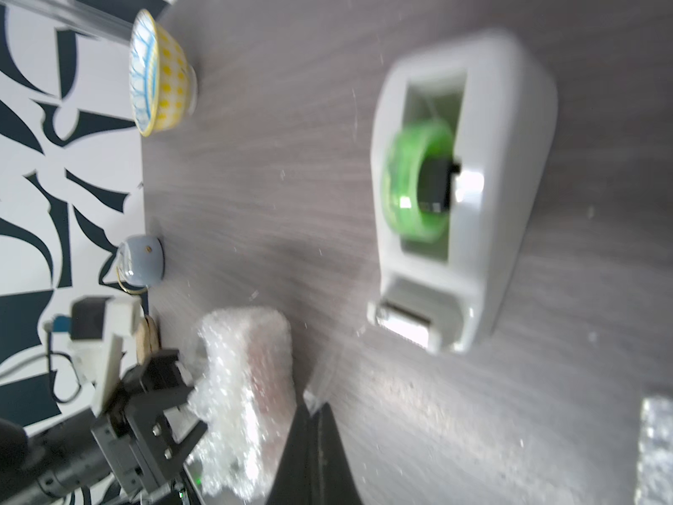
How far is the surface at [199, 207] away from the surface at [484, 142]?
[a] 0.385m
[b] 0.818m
a
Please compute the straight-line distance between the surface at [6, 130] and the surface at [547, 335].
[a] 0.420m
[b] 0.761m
b
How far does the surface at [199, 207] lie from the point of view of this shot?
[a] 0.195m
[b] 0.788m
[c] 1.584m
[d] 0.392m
d
